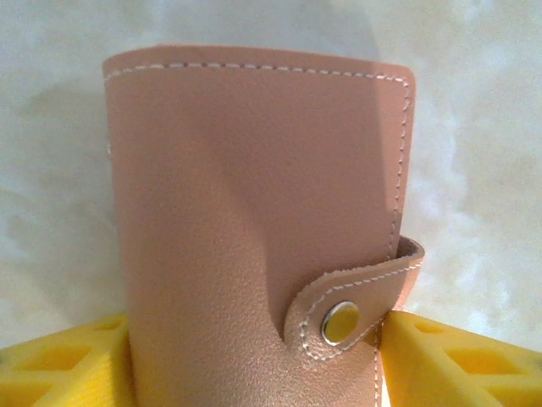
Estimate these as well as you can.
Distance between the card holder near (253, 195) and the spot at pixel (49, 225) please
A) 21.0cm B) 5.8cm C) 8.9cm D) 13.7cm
B) 5.8cm
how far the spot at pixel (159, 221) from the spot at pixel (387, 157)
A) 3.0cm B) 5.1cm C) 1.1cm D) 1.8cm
B) 5.1cm
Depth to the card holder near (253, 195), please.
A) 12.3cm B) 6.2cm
B) 6.2cm
